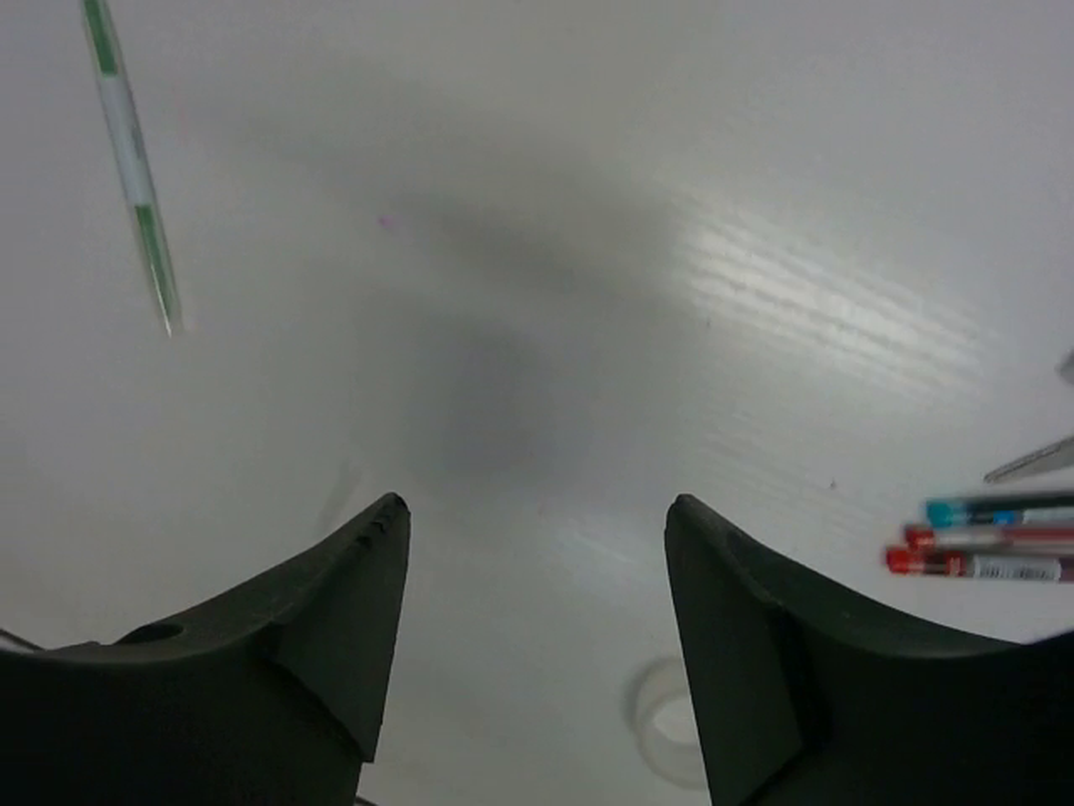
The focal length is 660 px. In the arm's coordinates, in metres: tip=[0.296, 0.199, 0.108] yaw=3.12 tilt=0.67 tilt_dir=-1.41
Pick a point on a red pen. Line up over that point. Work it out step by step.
Red pen: pixel (903, 561)
Going straight down, the gripper lands at: (579, 413)
Error right in the picture ≈ 0.127 m
Error up in the picture ≈ -0.057 m
Picture right, in the arm's axes = (cos(yaw), sin(yaw)) = (cos(3.12), sin(3.12)) = (-1.000, 0.022)
Picture up, in the arm's axes = (-sin(yaw), cos(yaw)) = (-0.022, -1.000)
Move = error right · picture right + error up · picture up = 0.127 · (-1.000, 0.022) + (-0.057) · (-0.022, -1.000) = (-0.126, 0.060) m
Goal = tip + move = (0.296, 0.199) + (-0.126, 0.060) = (0.170, 0.259) m
Length of the move = √((-0.126)² + 0.060²) = 0.140 m
Already lined up (within 0.02 m)? 0.140 ≥ 0.02, so no
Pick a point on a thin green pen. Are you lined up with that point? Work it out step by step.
Thin green pen: pixel (113, 84)
Going straight down, the gripper lands at: (579, 413)
Error right in the picture ≈ -0.184 m
Error up in the picture ≈ 0.129 m
Picture right, in the arm's axes = (cos(yaw), sin(yaw)) = (cos(3.12), sin(3.12)) = (-1.000, 0.022)
Picture up, in the arm's axes = (-sin(yaw), cos(yaw)) = (-0.022, -1.000)
Move = error right · picture right + error up · picture up = -0.184 · (-1.000, 0.022) + 0.129 · (-0.022, -1.000) = (0.181, -0.133) m
Goal = tip + move = (0.296, 0.199) + (0.181, -0.133) = (0.477, 0.066) m
Length of the move = √(0.181² + (-0.133)²) = 0.225 m
Lined up (within 0.02 m)? 0.225 ≥ 0.02, so no
